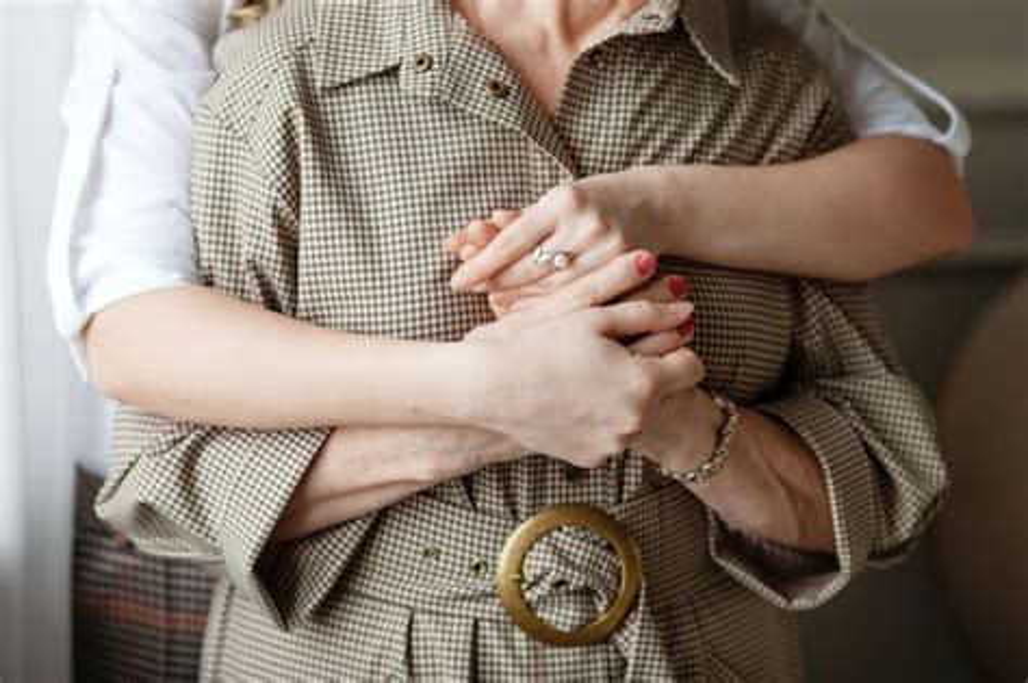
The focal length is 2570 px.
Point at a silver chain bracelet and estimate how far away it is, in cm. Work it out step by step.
Pixel: (718, 445)
Edges: (688, 484), (736, 406)
Apparent size = √((736 - 688)² + (484 - 406)²) = 92 px
True size ≈ 5.5 cm
Depth = focal length · true size / apparent size = 2570 · 5.5 / 92 = 153.6 cm
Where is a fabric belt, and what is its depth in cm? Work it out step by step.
Pixel: (554, 569)
Edges: (354, 564), (710, 560)
Apparent size = √((710 - 354)² + (564 - 560)²) = 356 px
True size ≈ 21.3 cm
Depth = focal length · true size / apparent size = 2570 · 21.3 / 356 = 153.8 cm
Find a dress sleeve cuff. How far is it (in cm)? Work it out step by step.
Pixel: (846, 514)
Edges: (777, 606), (842, 419)
Apparent size = √((842 - 777)² + (606 - 419)²) = 198 px
True size ≈ 12.3 cm
Depth = focal length · true size / apparent size = 2570 · 12.3 / 198 = 159.7 cm
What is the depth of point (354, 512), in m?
1.531
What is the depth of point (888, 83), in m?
1.728
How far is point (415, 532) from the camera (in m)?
1.541
